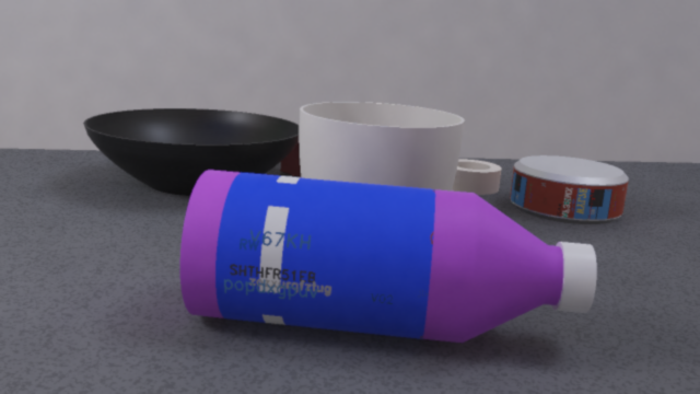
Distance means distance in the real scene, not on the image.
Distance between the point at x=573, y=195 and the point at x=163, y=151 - 288 mm
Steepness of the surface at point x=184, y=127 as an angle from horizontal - 52°
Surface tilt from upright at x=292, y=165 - 0°
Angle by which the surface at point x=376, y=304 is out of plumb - 15°
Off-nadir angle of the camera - 75°
